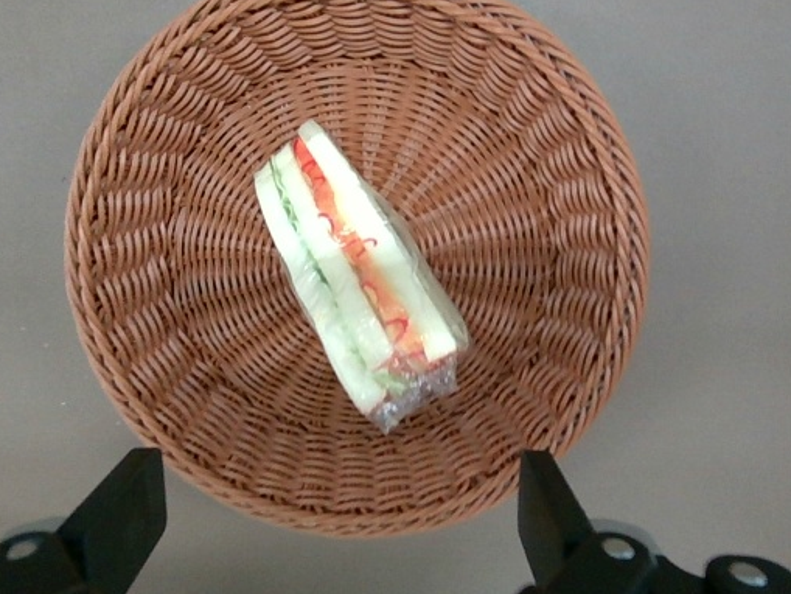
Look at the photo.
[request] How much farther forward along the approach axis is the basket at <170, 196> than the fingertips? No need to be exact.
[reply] About 19cm.
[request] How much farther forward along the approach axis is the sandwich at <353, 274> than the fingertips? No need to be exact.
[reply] About 10cm.
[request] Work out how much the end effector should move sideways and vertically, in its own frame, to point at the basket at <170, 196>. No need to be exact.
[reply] It's 11cm left and 6cm up in the gripper's frame.
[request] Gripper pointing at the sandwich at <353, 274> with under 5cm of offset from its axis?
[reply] yep
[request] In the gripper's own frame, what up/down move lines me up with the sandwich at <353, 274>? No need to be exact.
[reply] The gripper should go 3cm up.
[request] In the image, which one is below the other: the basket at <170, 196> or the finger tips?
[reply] The finger tips appear below the basket at <170, 196> in the image.
